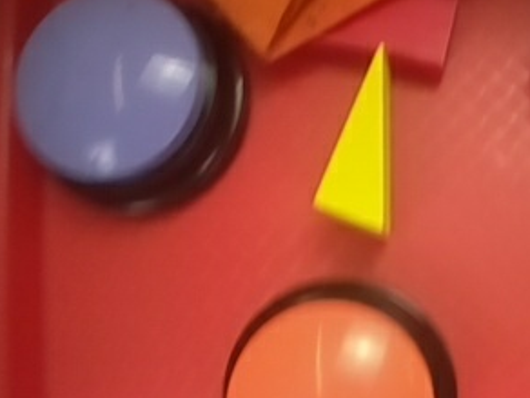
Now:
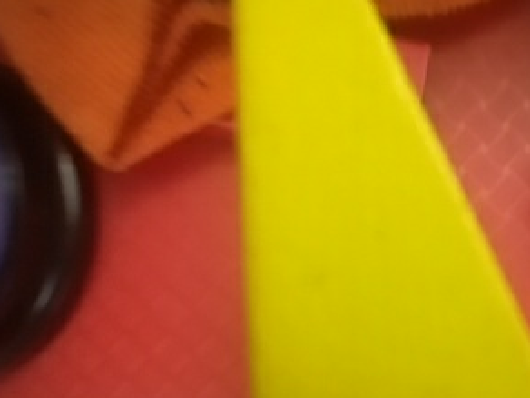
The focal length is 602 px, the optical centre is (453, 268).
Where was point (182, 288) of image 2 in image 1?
[306, 141]
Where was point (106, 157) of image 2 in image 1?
[266, 50]
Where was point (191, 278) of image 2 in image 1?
[312, 135]
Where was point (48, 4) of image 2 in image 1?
out of view
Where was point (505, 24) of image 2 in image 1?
out of view
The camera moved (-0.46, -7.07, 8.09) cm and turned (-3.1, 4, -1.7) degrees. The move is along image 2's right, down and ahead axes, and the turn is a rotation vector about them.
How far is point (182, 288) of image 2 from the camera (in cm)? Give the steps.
In image 1: (306, 141)
Lens distortion: small
With the camera's turn undone = (306, 141) rotated by (3.1, -4, 1.7) degrees = (263, 99)
Disparity in y = 99 - 288 = -189 px
Pixels from centre = 99 - 268 = -169 px
Depth = (focal length × move down - pixels from centre × move ahead) / disparity = (602 × (-7.07) - (-169) × 8.09) / (-189) = (-4256.14 - (-1367.21)) / (-189) = -2888.93 / (-189) = 15.3 cm
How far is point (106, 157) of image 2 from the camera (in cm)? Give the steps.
In image 1: (266, 50)
Lens distortion: too large to triangulate
Estimated depth ≈ 12.8 cm
